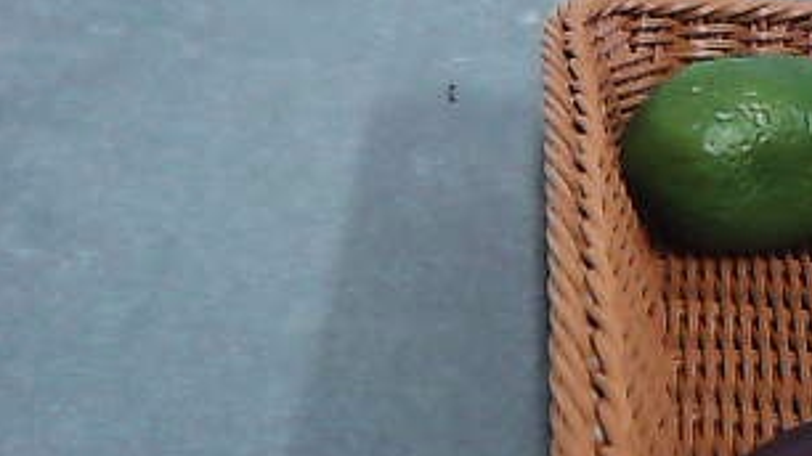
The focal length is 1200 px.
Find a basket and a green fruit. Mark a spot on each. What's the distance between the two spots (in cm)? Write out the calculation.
Basket: pixel (688, 356), depth ≈ 32.3 cm
Green fruit: pixel (746, 155), depth ≈ 33.7 cm
Offset across the image ≈ 5.8 cm
Depth offset = 33.7 - 32.3 = 1.4 cm
Total distance = sqrt(offset across the image^2 + depth offset^2) = sqrt(5.8^2 + 1.4^2) = 6.0 cm
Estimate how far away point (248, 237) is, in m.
0.370
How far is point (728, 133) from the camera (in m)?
0.336
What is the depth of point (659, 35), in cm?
40.1
